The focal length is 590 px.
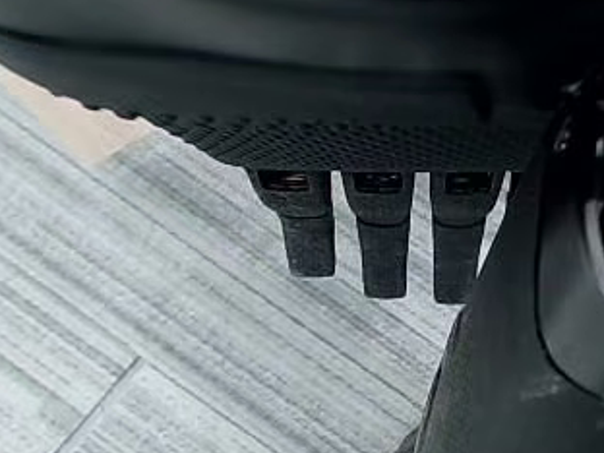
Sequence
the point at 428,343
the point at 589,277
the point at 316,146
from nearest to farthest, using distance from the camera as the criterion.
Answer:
the point at 589,277, the point at 316,146, the point at 428,343

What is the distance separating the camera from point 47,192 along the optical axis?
0.63 m

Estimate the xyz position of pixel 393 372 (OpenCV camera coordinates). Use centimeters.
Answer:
(8.4, 13.6, 53.2)

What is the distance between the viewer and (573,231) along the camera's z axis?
0.178 ft

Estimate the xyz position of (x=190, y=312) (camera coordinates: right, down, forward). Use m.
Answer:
(-0.099, 0.081, 0.575)

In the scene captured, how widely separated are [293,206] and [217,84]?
0.256 feet

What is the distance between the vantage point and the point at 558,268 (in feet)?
0.18

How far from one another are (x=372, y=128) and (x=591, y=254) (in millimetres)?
33

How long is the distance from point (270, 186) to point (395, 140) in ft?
0.19

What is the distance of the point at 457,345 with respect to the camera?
0.08m

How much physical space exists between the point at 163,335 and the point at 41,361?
10.4cm

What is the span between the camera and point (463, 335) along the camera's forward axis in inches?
3.15

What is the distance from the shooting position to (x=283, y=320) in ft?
1.84

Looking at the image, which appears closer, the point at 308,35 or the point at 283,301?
the point at 308,35

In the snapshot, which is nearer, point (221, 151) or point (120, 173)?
point (221, 151)

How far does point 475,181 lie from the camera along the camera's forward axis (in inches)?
4.68

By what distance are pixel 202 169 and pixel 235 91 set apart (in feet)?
1.82

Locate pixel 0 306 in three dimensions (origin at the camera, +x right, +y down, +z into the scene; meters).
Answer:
(-0.262, 0.075, 0.599)

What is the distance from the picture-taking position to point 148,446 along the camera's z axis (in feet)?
1.78

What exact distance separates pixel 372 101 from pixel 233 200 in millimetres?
542

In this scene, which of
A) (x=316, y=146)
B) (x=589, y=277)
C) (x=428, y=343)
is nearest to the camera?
(x=589, y=277)

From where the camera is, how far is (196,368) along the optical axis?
0.56m

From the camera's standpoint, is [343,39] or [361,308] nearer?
[343,39]
